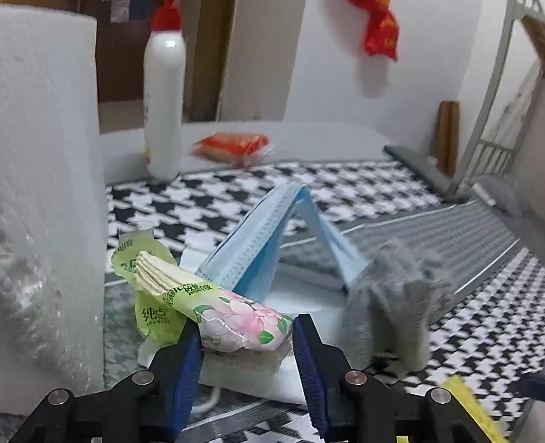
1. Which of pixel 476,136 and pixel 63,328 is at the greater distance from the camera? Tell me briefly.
pixel 476,136
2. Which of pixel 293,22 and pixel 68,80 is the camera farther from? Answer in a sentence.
It would be pixel 293,22.
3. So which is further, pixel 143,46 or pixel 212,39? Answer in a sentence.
Pixel 143,46 is deeper.
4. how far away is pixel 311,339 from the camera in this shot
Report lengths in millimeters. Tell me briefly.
97mm from the camera.
